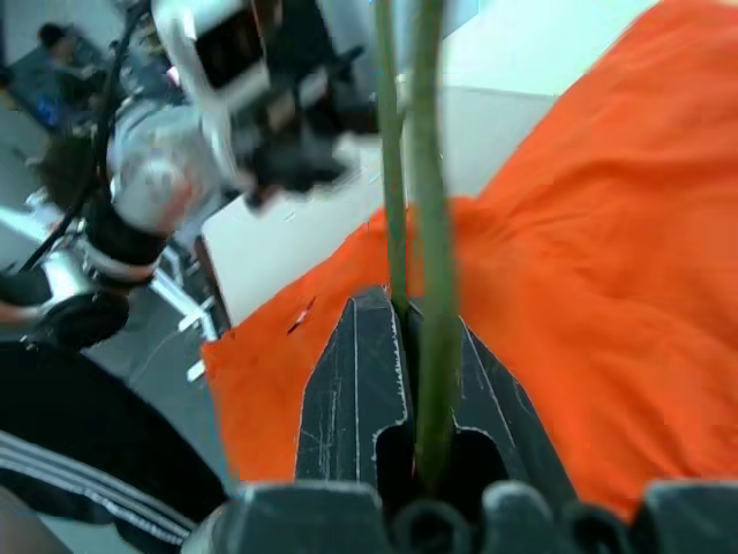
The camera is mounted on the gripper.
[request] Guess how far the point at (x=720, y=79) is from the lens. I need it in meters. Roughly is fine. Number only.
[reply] 0.30
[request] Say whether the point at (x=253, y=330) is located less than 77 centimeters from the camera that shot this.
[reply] yep
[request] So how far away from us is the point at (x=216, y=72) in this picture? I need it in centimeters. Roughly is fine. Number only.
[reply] 22
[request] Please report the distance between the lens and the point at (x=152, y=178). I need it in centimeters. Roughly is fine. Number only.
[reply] 29
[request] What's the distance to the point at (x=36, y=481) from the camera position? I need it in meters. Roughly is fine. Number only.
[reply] 0.71
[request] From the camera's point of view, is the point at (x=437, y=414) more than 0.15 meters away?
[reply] nope
